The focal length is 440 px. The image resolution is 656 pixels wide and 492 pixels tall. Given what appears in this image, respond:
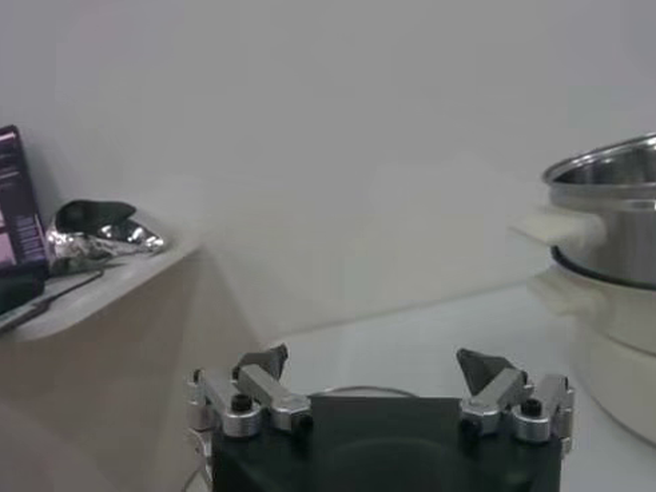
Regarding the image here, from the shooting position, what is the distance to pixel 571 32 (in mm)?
622

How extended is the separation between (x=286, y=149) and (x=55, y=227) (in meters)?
0.380

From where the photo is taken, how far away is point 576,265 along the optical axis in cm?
35.3

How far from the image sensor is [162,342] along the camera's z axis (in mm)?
838

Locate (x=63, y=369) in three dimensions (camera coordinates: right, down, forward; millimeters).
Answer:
(-513, 240, 882)

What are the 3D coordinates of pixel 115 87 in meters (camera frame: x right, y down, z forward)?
(-0.344, -0.257, 0.735)

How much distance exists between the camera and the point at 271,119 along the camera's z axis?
71.2 centimetres

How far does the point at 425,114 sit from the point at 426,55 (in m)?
0.086

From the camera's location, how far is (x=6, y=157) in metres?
0.755

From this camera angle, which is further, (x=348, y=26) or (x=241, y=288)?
(x=241, y=288)

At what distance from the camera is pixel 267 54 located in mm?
689

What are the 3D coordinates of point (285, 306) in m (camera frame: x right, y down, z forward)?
(-0.075, 0.108, 0.787)

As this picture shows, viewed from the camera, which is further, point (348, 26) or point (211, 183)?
point (211, 183)

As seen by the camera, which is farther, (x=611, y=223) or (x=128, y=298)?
(x=128, y=298)

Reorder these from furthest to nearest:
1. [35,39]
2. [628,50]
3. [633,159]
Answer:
[35,39] > [628,50] > [633,159]

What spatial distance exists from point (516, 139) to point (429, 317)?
1.022ft

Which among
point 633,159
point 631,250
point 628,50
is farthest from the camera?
point 628,50

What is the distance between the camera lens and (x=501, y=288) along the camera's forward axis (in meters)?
0.723

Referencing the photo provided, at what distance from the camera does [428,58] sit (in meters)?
0.658

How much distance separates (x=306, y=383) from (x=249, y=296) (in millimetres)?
233

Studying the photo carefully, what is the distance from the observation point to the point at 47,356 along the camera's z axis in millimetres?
879

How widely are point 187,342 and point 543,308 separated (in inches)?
24.30

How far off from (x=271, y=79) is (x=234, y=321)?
0.421 metres
